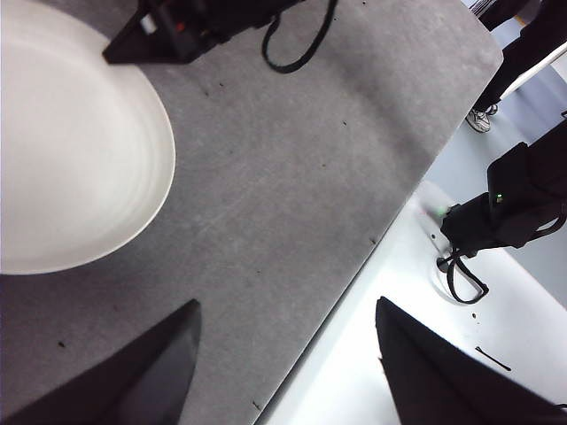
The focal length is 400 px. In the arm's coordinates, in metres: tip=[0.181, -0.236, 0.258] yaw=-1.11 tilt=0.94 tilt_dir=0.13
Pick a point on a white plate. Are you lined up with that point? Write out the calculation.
White plate: at (72, 142)
Where the gripper would land if lowered vertically: (169, 390)
Offset right in the picture ≈ -0.106 m
Offset up in the picture ≈ 0.169 m
Picture right, in the arm's axes = (cos(yaw), sin(yaw)) = (cos(-1.11), sin(-1.11)) = (0.445, -0.896)
Picture up, in the arm's axes = (-sin(yaw), cos(yaw)) = (0.896, 0.445)
Move = offset right × picture right + offset up × picture up = -0.106 × (0.445, -0.896) + 0.169 × (0.896, 0.445) = (0.104, 0.170) m
Target = tip + move = (0.181, -0.236) + (0.104, 0.170) = (0.285, -0.066) m
Length of the move = √(0.104² + 0.170²) = 0.199 m
Lined up (within 0.02 m)? 0.199 ≥ 0.02, so no
